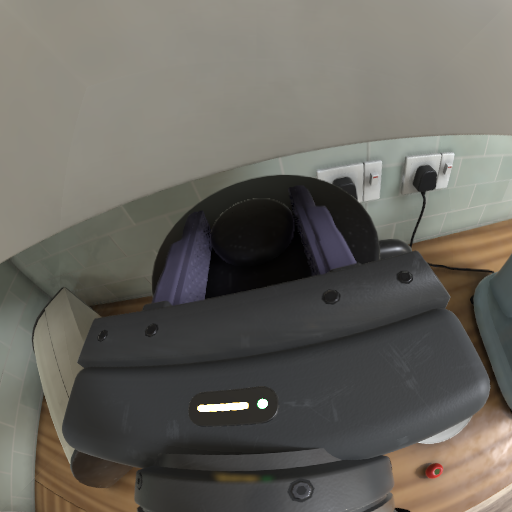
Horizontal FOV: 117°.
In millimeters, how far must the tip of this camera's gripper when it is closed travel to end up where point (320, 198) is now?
50

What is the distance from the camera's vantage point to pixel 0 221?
5.2 cm

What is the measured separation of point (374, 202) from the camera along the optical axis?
0.445 meters

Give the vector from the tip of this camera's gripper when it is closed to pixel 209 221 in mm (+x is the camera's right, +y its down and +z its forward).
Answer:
(-28, 2, 22)

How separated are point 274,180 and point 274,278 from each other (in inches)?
3.65

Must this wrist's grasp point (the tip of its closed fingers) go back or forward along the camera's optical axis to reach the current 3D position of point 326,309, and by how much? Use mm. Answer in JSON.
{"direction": "back", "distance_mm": 93}

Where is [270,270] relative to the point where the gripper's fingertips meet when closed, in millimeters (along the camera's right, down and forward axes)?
(12, 34, -19)

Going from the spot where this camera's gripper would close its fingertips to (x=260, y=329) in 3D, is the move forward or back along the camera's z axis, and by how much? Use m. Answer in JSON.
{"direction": "back", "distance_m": 0.092}

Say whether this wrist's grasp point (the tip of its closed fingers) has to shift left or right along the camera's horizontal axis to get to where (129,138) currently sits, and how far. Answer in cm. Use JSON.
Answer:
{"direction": "left", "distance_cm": 2.2}

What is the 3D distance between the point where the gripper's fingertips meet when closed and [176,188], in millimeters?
297

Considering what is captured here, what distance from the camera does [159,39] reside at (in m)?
0.029

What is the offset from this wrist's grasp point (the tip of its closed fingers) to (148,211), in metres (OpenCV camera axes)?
(-0.196, -0.056, 0.283)

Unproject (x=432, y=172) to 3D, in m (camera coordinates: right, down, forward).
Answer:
(0.314, -0.149, 0.352)

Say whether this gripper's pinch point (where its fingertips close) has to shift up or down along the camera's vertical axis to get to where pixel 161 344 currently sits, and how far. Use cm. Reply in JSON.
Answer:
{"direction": "down", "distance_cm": 5.0}

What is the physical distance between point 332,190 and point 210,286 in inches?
4.09

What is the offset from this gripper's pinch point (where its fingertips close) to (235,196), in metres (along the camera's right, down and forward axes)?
(-0.011, -0.018, 0.035)

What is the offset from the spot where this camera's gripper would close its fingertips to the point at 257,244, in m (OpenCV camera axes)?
(0.005, 0.021, -0.022)

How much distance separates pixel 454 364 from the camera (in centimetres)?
3.6

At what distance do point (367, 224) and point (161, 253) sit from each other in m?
0.136

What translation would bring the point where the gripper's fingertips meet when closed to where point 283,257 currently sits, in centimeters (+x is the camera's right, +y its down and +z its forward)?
(1.9, 2.7, -1.7)
